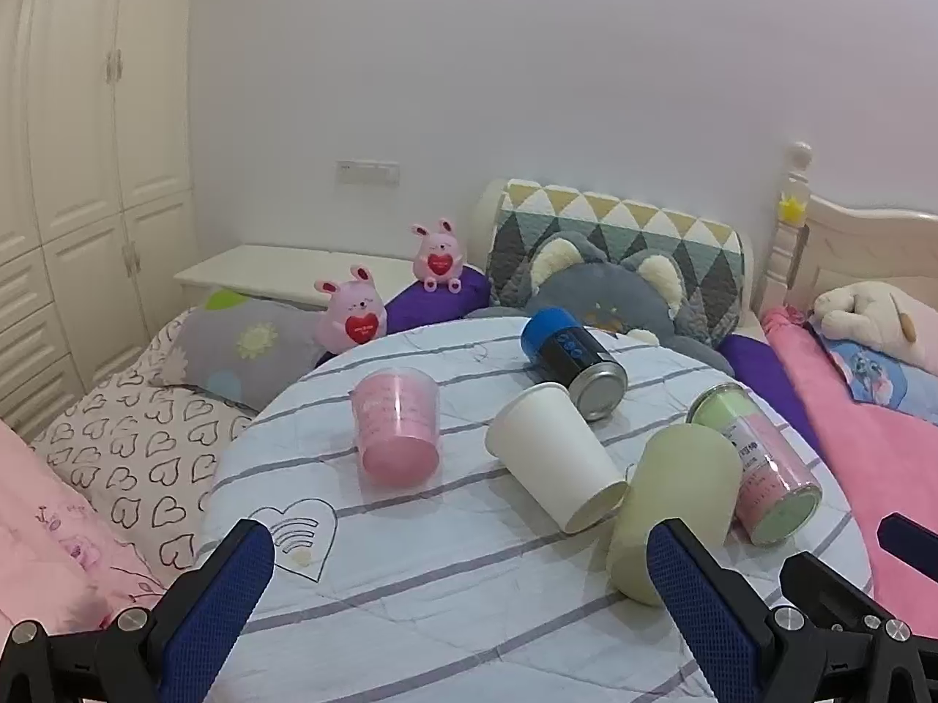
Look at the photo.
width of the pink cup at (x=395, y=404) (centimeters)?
That'd be about 5.7 cm.
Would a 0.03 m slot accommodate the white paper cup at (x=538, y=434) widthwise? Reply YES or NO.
NO.
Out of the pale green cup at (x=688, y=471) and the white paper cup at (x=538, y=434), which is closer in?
Going with the pale green cup.
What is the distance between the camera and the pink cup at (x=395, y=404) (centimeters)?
Roughly 30.8 cm from the viewpoint.
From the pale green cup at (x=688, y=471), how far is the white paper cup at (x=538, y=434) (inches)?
Roughly 3.9 in.
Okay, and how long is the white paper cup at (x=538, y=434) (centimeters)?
It's 9.9 cm long.
